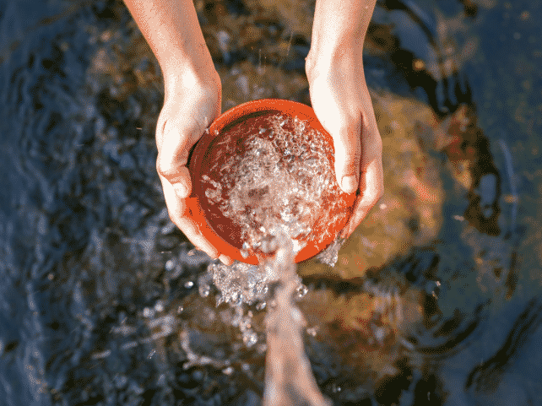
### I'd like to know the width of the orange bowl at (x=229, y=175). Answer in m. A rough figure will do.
0.15

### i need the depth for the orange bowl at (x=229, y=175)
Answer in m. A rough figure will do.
0.60

